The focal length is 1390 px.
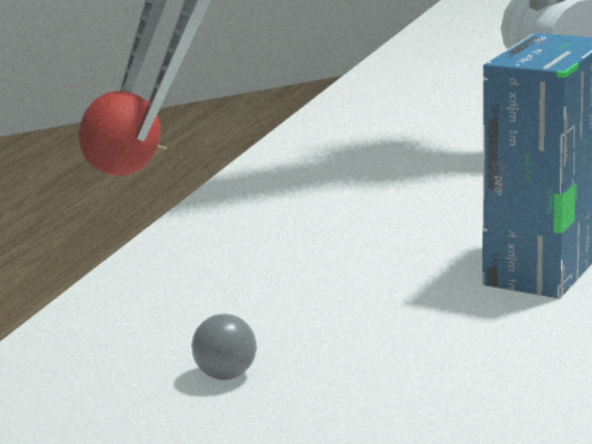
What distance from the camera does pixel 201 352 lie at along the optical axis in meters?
0.895

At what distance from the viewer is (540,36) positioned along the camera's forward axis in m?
1.049

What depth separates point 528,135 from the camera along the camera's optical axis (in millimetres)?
981

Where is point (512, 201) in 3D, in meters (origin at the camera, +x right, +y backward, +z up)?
(0.155, -1.004, 0.015)

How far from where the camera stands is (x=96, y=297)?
1.047m

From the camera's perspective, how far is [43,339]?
3.222 ft

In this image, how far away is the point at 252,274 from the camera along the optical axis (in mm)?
1077

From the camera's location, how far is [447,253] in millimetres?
1101

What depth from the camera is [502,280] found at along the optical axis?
3.379 feet

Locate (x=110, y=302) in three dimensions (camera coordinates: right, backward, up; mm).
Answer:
(-138, -1037, -60)

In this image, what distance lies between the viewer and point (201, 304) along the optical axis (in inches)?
40.51
